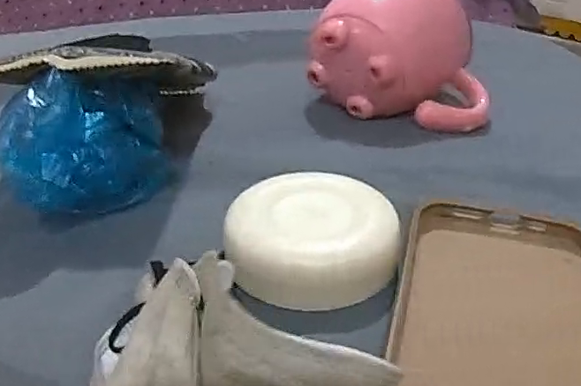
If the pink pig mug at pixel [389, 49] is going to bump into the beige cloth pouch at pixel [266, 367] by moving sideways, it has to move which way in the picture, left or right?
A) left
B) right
A)

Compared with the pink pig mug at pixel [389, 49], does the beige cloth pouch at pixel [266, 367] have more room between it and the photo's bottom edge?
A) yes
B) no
B)

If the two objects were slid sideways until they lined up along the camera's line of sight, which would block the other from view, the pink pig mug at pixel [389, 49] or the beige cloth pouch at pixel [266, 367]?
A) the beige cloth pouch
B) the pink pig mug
A)

